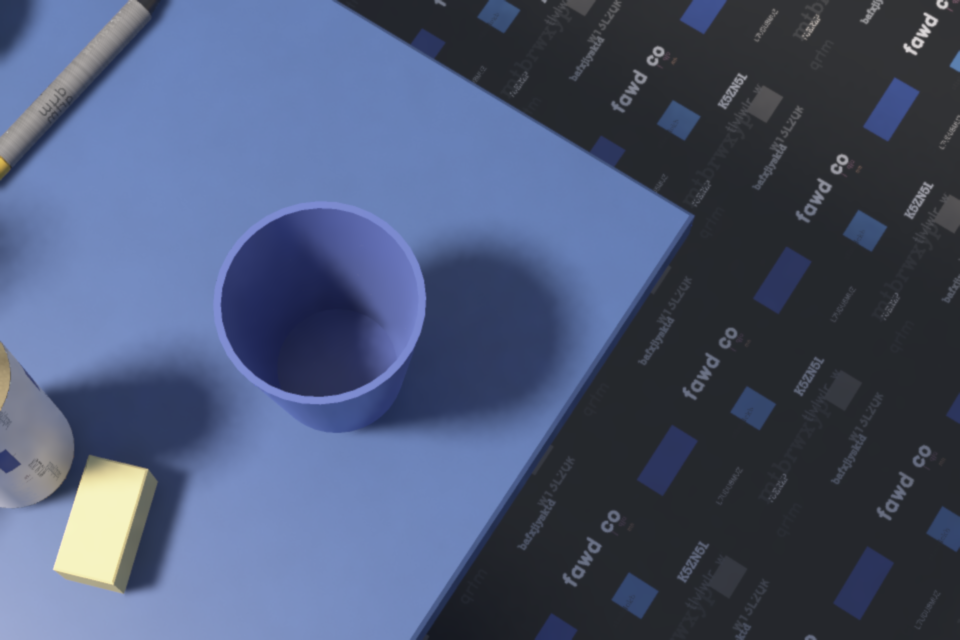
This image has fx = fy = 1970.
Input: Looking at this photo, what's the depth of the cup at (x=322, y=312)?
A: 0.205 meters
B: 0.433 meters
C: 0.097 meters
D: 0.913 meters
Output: D: 0.913 meters
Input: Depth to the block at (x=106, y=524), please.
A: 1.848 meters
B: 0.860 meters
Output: B: 0.860 meters
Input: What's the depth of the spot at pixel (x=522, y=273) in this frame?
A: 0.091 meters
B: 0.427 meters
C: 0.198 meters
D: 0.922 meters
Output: D: 0.922 meters
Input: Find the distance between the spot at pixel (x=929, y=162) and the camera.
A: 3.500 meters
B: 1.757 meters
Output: B: 1.757 meters
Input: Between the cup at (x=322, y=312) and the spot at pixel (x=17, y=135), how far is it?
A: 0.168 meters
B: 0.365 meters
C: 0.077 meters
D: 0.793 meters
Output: A: 0.168 meters
